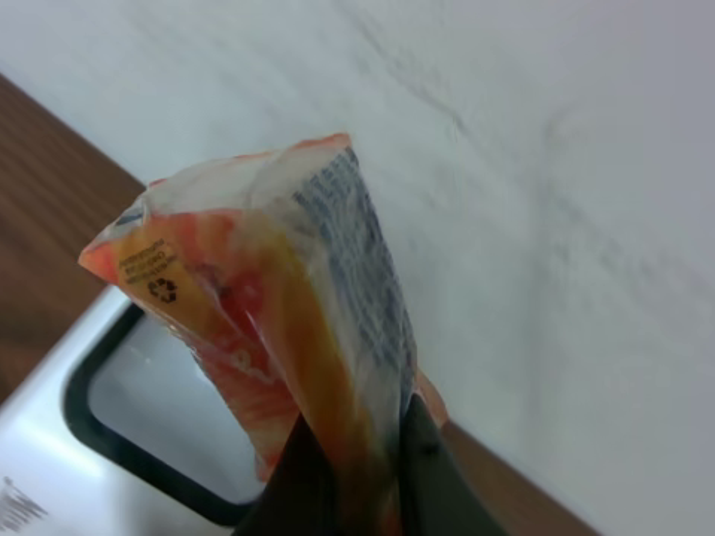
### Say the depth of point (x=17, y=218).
20.4 cm

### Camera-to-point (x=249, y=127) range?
18.3 cm

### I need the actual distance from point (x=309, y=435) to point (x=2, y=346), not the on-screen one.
16.6 cm

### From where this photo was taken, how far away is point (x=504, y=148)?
15.4 cm

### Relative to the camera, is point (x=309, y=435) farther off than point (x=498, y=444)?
no

